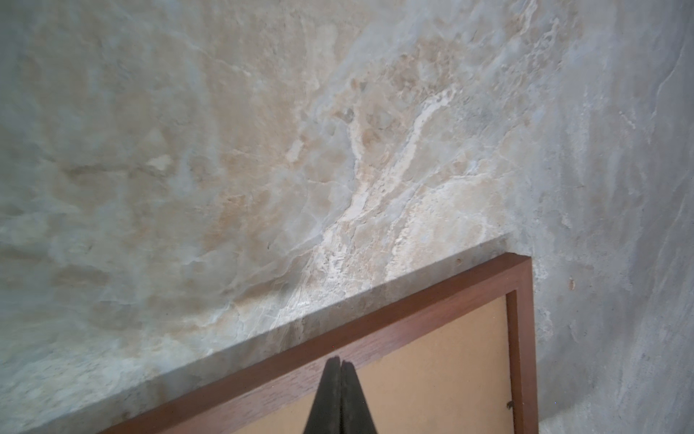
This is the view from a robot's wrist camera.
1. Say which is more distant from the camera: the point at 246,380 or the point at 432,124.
The point at 432,124
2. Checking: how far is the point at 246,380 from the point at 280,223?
Roughly 2.7in
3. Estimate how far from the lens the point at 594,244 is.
Roughly 7.7in
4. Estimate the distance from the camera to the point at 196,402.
Roughly 4.1in
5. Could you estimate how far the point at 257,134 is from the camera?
Roughly 4.1in
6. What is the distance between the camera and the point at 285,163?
Roughly 4.3in
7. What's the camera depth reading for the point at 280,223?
Roughly 4.4in
